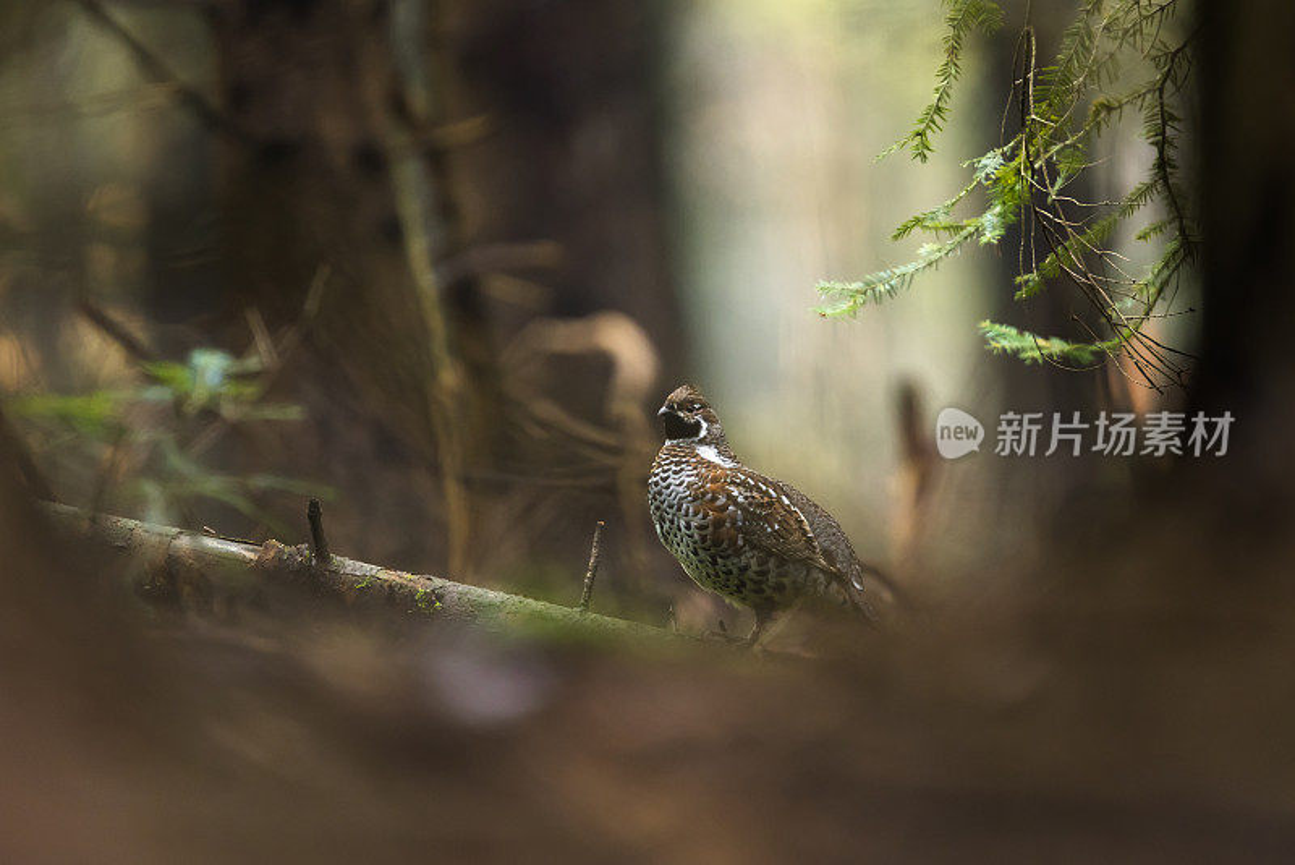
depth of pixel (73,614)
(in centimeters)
Estimated at 65.7 centimeters.
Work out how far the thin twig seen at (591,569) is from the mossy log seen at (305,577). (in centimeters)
Somewhere around 37.8 centimeters.
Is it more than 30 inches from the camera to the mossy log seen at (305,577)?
yes
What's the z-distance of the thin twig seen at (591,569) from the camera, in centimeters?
The depth is 123.3 centimeters.
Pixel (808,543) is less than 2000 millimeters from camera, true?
yes
